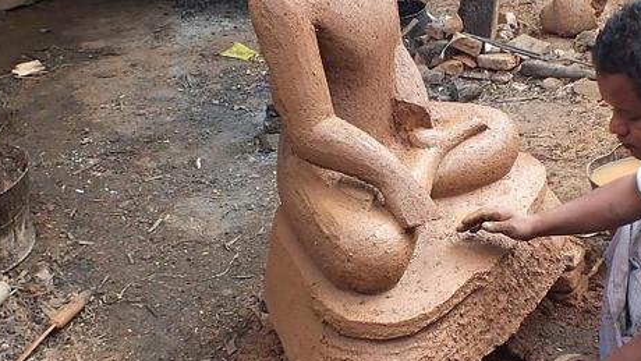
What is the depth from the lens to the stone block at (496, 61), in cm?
529.7
